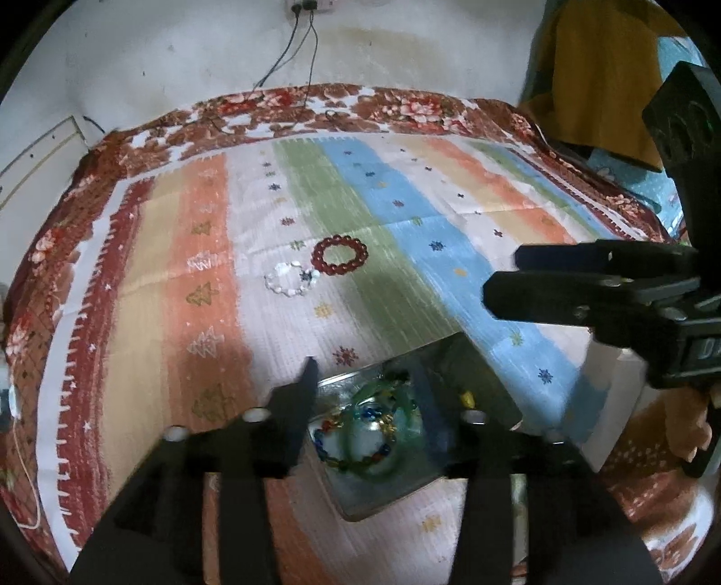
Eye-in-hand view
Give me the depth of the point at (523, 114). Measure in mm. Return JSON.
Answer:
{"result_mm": 984}
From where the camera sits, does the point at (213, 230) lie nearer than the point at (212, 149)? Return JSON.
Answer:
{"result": true}
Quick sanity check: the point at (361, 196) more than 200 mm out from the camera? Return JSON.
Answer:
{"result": true}
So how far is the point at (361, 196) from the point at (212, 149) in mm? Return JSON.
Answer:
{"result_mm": 449}
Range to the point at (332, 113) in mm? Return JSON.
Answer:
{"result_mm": 767}
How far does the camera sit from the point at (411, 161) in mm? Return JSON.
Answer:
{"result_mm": 589}
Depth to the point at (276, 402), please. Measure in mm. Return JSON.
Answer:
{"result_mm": 87}
